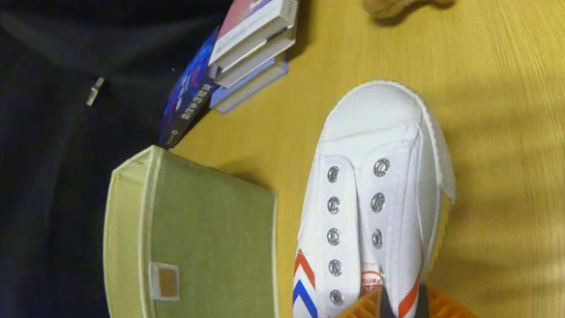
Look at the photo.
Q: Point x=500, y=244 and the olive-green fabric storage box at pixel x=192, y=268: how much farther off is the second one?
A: Around 10.2 cm
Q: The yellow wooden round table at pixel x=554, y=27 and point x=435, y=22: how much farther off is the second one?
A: Around 11.3 cm
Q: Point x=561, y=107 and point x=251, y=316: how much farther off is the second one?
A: Around 14.3 cm
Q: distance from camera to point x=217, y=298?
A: Around 30.7 cm
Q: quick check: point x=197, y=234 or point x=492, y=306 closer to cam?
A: Point x=492, y=306
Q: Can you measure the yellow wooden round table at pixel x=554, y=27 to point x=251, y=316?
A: Around 49.0 cm
